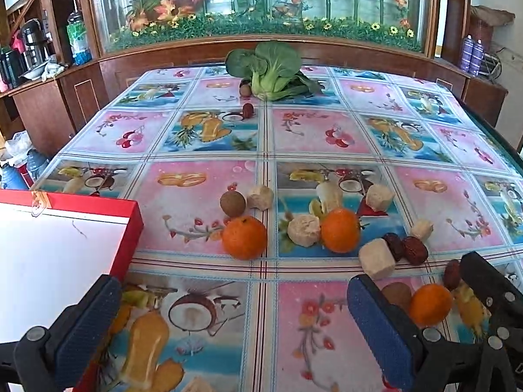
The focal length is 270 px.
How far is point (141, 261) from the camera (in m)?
0.21
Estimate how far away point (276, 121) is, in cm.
37.2
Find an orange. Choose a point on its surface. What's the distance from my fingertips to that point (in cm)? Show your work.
Where the fingertips would meet: pixel (233, 271), depth ≈ 13.1 cm
Orange: pixel (341, 229), depth ≈ 18.6 cm
Ahead = object depth − fingertip depth = 18.6 − 13.1 = 5.5 cm
Right of the fingertips ≈ 8.0 cm
Down from the fingertips ≈ -1.4 cm
Total distance = √(ahead² + right² + down²) = √(5.5² + 8.0² + (-1.4)²) = 9.8 cm
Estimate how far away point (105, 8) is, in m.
1.02
